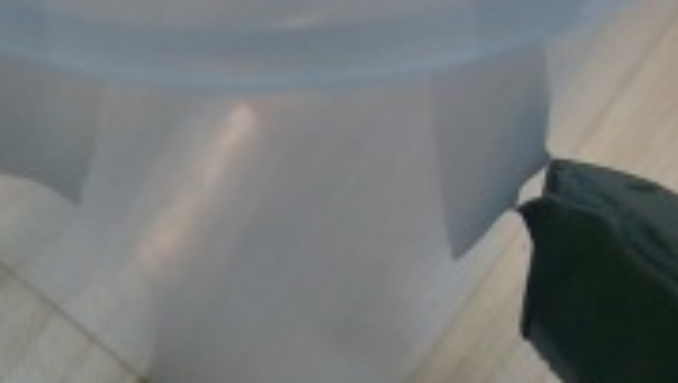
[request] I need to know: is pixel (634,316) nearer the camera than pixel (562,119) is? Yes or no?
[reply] Yes.
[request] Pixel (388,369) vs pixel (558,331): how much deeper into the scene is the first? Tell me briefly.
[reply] About 2.0 centimeters.
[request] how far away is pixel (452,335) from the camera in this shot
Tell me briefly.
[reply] Approximately 12.2 centimeters.
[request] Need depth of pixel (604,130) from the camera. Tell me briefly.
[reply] 14.8 centimeters from the camera.
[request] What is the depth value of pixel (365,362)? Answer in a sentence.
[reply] That's 11.5 centimeters.
